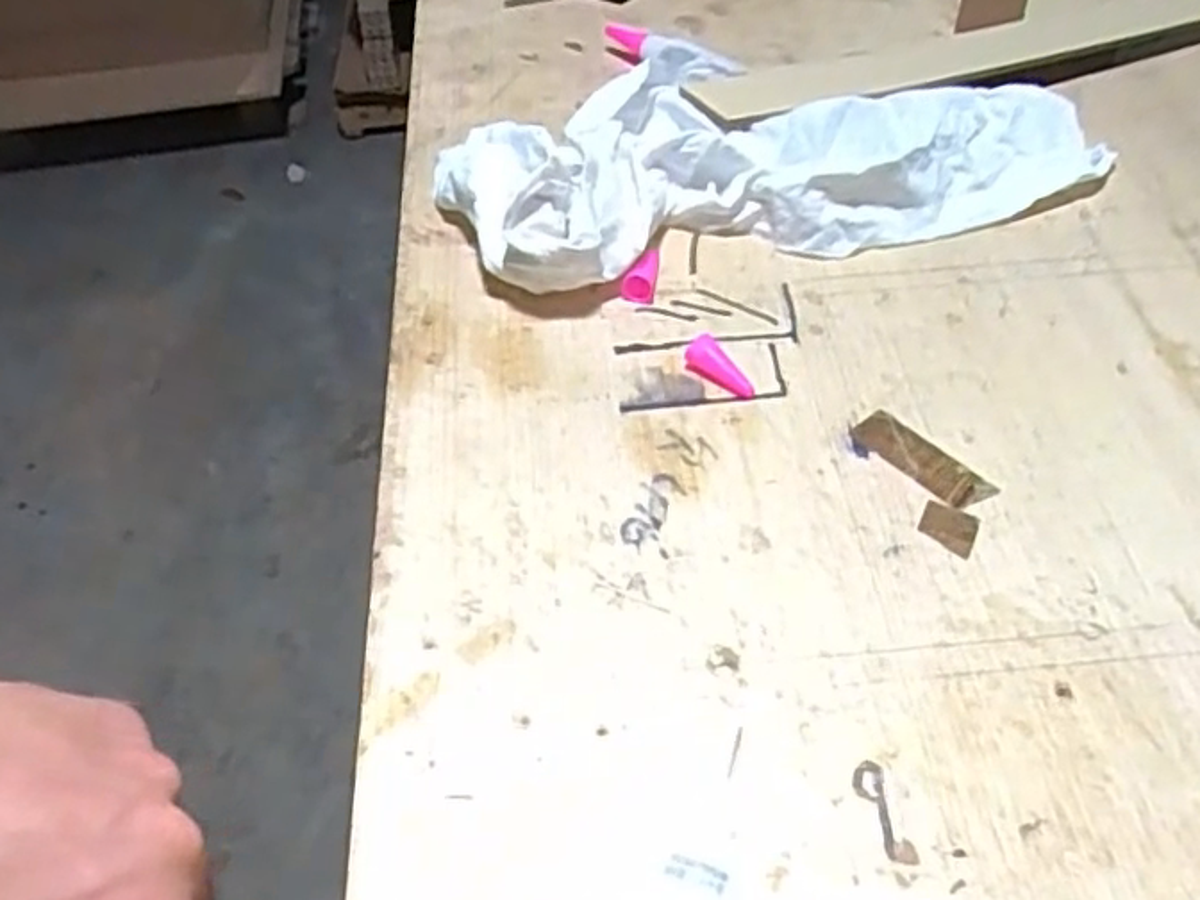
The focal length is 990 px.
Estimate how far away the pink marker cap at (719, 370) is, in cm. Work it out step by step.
Edge pixels: (691, 340), (750, 398)
Physical span: about 3.6 cm
Apparent span = sqrt((750 - 691)^2 + (398 - 340)^2) = 83 px
Distance = focal length * physical span / apparent span = 990 * 3.6 / 83 = 42.9 cm
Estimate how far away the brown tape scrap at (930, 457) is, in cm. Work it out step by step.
Edge pixels: (859, 422), (979, 502)
Physical span: about 5.8 cm
Apparent span = sqrt((979 - 859)^2 + (502 - 422)^2) = 144 px
Distance = focal length * physical span / apparent span = 990 * 5.8 / 144 = 39.9 cm
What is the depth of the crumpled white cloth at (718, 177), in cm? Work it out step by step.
Edge pixels: (433, 190), (1076, 109)
Physical span: about 33.5 cm
Apparent span = sqrt((1076 - 433)^2 + (190 - 109)^2) = 648 px
Distance = focal length * physical span / apparent span = 990 * 33.5 / 648 = 51.2 cm
